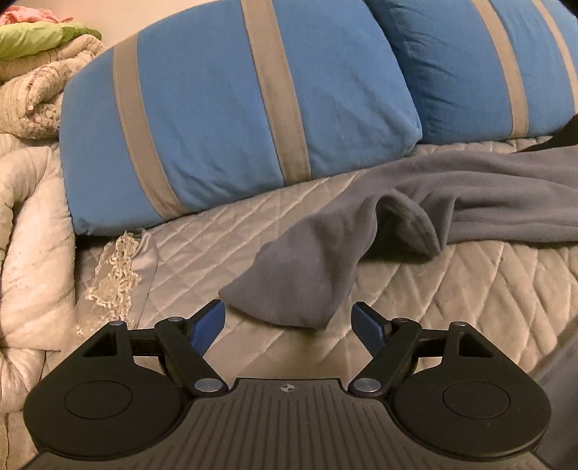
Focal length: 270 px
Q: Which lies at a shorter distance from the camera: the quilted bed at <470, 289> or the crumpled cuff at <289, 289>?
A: the quilted bed
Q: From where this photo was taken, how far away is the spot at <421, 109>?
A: 32.4 centimeters
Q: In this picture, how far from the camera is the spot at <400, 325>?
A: 9.0 centimeters
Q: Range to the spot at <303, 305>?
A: 19.2 centimeters
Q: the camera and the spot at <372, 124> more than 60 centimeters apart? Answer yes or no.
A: no
